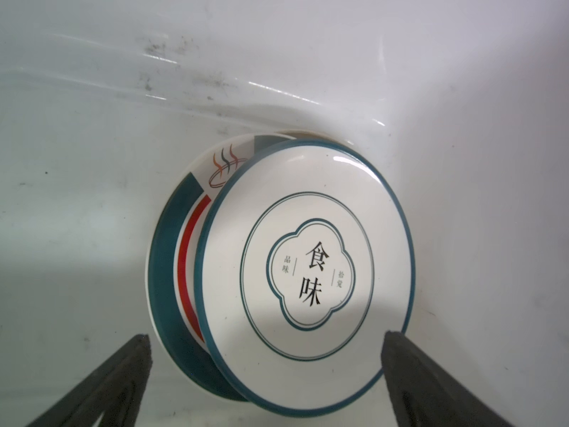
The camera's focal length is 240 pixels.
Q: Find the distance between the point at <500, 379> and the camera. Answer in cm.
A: The camera is 17.1 centimeters from the point at <500, 379>.
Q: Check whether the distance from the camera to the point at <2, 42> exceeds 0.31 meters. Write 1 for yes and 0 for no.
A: 0
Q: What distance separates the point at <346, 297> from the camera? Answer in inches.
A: Around 7.8 inches.
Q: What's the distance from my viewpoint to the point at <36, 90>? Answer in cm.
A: Estimated at 15.1 centimeters.
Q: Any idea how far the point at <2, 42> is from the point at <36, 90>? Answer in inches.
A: 1.3 inches
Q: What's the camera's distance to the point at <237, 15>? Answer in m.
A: About 0.155 meters from the camera.
